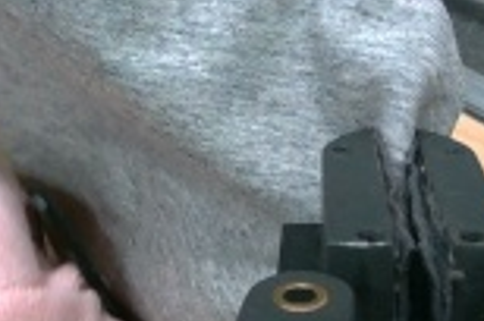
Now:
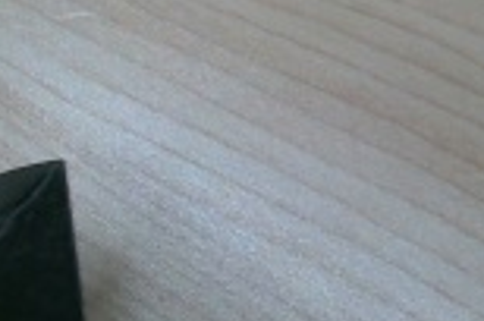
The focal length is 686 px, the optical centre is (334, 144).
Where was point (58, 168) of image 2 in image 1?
on the gripper
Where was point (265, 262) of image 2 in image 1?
out of view
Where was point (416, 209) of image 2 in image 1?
out of view
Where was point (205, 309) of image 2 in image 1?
out of view
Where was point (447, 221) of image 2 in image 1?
out of view
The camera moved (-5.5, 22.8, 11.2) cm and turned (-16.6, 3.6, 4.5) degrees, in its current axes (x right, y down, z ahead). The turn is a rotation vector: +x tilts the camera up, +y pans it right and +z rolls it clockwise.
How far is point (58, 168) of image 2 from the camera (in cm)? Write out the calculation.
Match in image 1: it moves with the camera, so can't triangulate
Estimated depth ≈ 7.9 cm
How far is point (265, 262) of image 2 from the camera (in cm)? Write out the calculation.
Match in image 1: out of view, so can't triangulate
Estimated depth ≈ 10.1 cm
